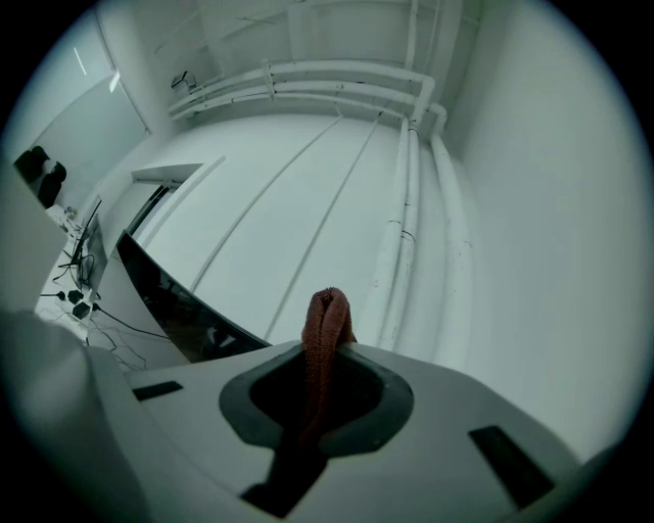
From where the picture was taken, the cloth near (328, 311) is about 10 cm away.
Measured in 3D, the distance from the spot at (440, 314) to the cloth near (328, 311) is 40 cm.
Of the spot at (223, 304) and the spot at (440, 314), the shallower in depth is the spot at (440, 314).
For the spot at (211, 263) versus the spot at (394, 136), the deeper object is the spot at (394, 136).
From where the picture was taken, the spot at (373, 148) is about 74 cm away.
